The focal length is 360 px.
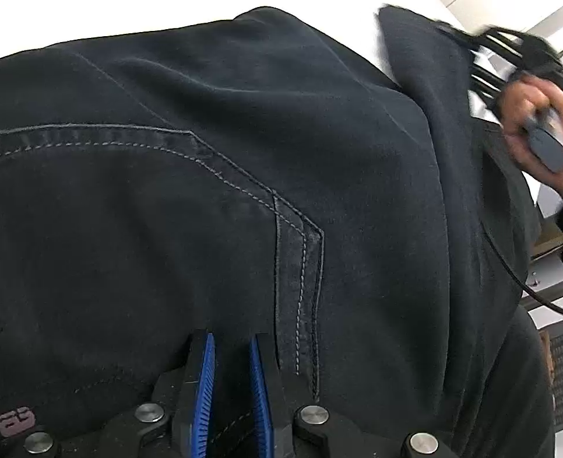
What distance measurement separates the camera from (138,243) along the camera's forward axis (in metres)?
0.101

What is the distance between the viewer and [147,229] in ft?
0.340

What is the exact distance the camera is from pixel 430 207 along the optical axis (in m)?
0.151

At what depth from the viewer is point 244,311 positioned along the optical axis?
0.116 m

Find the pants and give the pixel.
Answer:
(426,70)

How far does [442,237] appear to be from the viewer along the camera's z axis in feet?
0.496

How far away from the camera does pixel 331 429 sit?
0.068m
